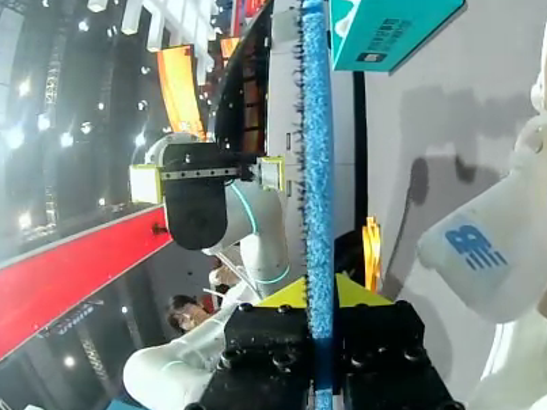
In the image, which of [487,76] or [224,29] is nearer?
[487,76]

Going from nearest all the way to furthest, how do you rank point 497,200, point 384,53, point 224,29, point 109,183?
point 497,200, point 384,53, point 109,183, point 224,29

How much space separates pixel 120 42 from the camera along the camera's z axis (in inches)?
188.89

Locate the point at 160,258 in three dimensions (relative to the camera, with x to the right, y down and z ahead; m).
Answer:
(-2.779, 1.340, 6.614)

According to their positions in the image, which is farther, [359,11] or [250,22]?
[250,22]

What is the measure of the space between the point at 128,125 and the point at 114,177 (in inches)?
45.05

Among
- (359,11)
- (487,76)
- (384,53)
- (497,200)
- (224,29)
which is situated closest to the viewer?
(497,200)

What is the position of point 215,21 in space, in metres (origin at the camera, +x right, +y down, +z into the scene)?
(-1.745, -4.725, 6.385)

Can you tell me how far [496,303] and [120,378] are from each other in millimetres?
7143

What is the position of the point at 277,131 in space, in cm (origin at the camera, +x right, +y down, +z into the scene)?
(2.8, -65.3, 249.9)

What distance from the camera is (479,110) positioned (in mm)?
265

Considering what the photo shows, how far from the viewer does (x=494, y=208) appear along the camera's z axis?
0.10 meters

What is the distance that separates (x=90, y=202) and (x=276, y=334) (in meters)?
5.93

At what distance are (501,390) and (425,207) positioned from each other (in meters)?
0.39

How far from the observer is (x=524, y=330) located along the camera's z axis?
121 mm

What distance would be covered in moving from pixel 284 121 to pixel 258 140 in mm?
312

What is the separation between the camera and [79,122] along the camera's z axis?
4.31 metres

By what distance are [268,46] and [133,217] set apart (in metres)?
4.87

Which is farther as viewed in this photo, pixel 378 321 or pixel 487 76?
pixel 487 76

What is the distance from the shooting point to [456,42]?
284 millimetres

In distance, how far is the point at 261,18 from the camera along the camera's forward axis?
91.63 inches

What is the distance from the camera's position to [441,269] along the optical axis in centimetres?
10.5

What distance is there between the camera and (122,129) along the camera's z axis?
5.44 meters
